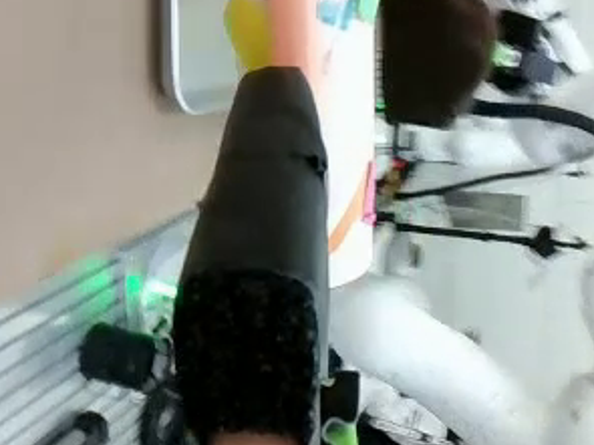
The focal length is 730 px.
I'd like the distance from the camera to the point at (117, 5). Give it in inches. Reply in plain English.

The estimated depth of the point at (117, 5) from the camera is 25.8in.

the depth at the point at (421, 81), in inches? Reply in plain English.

From the lens, the point at (421, 81) is about 26.8in away.

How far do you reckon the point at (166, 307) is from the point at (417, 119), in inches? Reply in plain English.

The distance from the point at (166, 307) to the point at (417, 119) is 20.5in.

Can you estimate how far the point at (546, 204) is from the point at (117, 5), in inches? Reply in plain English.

The estimated distance from the point at (546, 204) to the point at (117, 5) is 132.3in.

